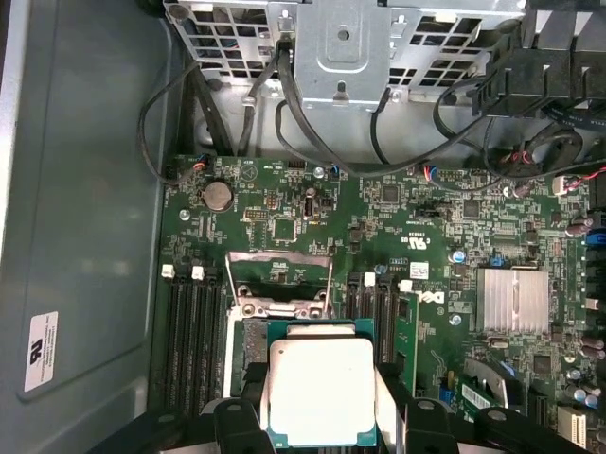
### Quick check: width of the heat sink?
1.8 inches

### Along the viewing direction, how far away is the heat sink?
9.9 inches

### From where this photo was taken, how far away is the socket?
10.2 inches

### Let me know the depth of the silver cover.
6.0 inches

